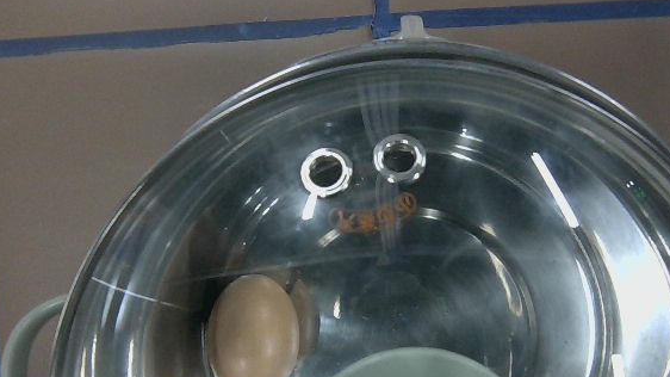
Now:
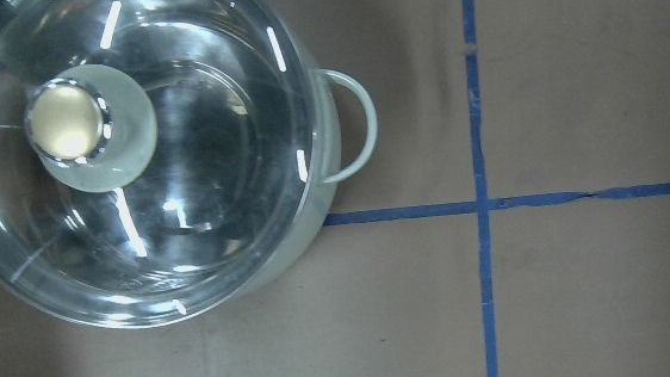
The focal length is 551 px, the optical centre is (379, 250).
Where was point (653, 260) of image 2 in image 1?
out of view
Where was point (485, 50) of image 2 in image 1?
out of view
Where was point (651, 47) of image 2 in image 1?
out of view
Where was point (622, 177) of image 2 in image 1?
out of view
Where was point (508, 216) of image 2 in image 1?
out of view
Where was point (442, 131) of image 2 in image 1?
out of view
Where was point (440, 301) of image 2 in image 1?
out of view
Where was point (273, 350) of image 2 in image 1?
out of view
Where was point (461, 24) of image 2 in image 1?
out of view
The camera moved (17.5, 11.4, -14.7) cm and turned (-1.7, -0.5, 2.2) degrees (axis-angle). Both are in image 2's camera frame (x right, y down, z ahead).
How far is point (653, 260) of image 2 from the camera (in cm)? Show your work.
In image 1: out of view, so can't triangulate
Estimated depth ~ 46.8 cm
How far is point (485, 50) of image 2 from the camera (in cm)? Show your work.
In image 1: out of view, so can't triangulate
Estimated depth ~ 45.5 cm
